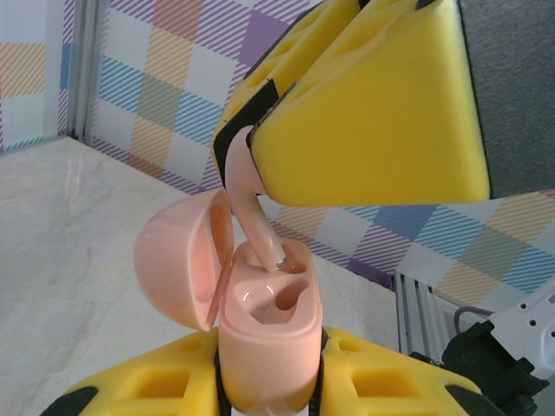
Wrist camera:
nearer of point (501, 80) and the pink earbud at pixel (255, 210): Point (501, 80)
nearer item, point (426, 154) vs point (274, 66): Point (426, 154)
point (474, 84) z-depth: 54mm
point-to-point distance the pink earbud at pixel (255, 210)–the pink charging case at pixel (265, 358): 32mm
